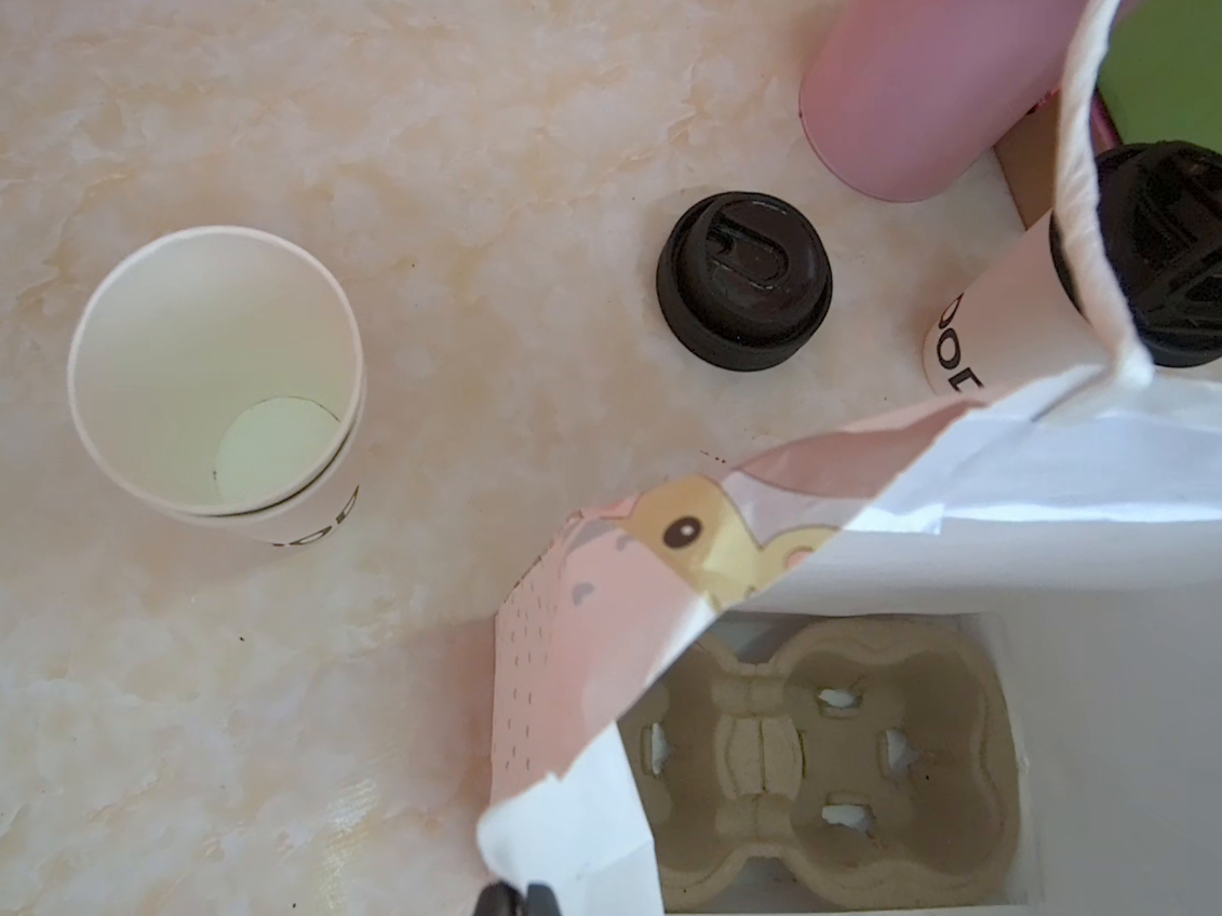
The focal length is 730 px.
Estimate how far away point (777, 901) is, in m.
0.310
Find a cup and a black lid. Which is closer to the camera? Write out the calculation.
Cup: at (217, 352), depth ≈ 28.3 cm
Black lid: at (742, 258), depth ≈ 36.7 cm
Compare the depths: 28.3 < 36.7
Closer to the camera: cup
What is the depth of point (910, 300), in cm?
40.2
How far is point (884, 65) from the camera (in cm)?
34.6
